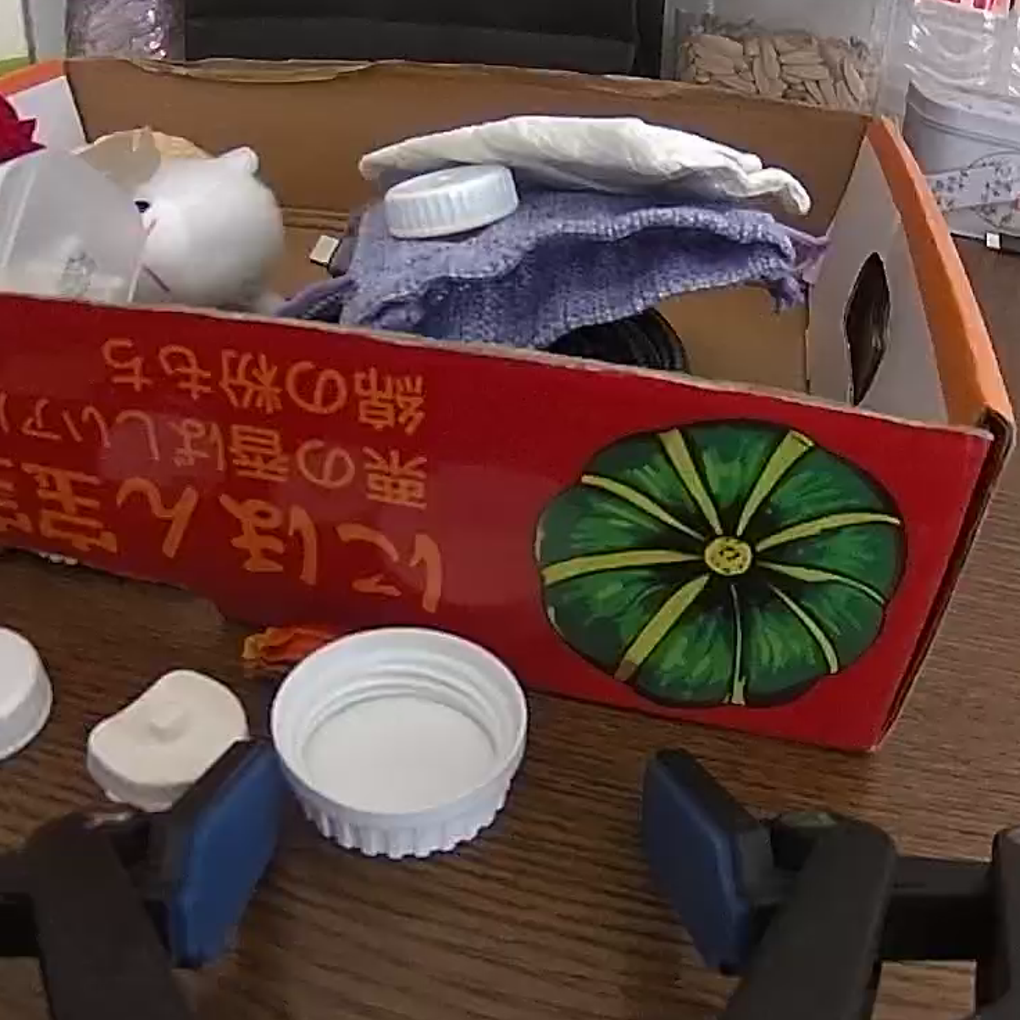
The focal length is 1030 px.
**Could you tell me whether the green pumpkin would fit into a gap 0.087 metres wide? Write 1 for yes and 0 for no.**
1

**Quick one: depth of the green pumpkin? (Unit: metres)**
Seen from the camera, the green pumpkin lies at a depth of 0.161 metres.

